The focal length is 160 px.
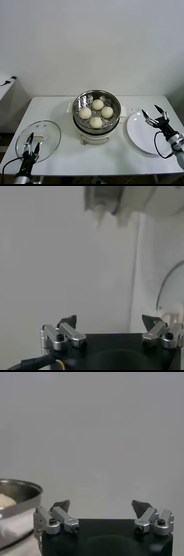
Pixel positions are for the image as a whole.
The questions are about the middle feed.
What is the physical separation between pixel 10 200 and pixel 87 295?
0.48m

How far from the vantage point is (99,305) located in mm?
721

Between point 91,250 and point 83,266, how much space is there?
0.07 metres

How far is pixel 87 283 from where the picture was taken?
0.70 m

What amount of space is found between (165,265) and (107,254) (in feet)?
0.98

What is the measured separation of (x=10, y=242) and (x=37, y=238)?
0.11m

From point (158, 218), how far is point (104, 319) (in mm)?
462

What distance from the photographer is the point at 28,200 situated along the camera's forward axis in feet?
2.12

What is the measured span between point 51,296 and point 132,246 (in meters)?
0.40

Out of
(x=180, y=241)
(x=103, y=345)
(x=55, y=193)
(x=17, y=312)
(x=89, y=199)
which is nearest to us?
(x=103, y=345)

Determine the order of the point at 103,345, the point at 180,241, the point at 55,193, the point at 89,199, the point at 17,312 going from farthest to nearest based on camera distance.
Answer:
1. the point at 17,312
2. the point at 55,193
3. the point at 180,241
4. the point at 89,199
5. the point at 103,345

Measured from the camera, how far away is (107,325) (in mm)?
736

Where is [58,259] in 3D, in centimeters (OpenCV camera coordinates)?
(-13.8, -7.5, 68.6)

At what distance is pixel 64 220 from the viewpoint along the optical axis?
66.1 cm

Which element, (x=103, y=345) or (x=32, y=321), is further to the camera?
(x=32, y=321)

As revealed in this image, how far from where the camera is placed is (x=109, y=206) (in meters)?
0.35

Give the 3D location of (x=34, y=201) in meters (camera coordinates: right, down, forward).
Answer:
(-0.222, -0.294, 0.646)

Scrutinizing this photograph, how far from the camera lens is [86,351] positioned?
5.85 inches

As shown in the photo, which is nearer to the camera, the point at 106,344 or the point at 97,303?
the point at 106,344

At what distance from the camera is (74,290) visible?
0.71 metres

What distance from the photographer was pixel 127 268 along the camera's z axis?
0.70 meters

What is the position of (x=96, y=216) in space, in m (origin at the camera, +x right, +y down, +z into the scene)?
(0.010, -0.134, 0.362)
